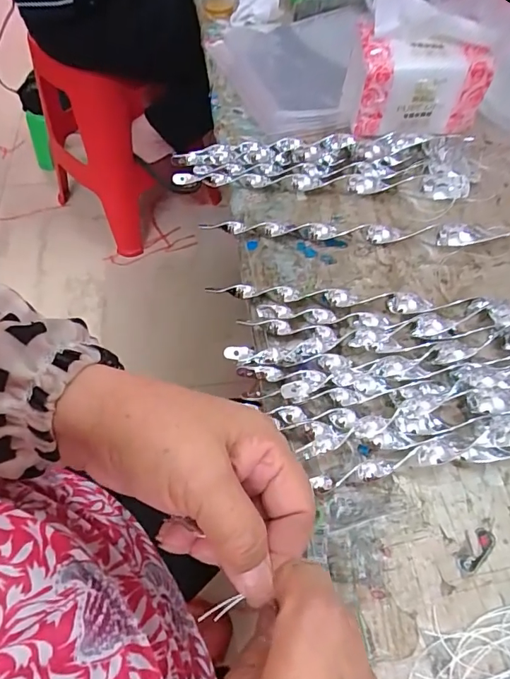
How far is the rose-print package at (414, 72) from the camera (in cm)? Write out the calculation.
Opposite edges: (362, 77), (493, 77)
True size ≈ 14.7 cm
Apparent size = 493 − 362 = 131 px
Focal length ≈ 450 px
Depth = focal length × true size / apparent size = 450 × 14.7 / 131 = 50.5 cm
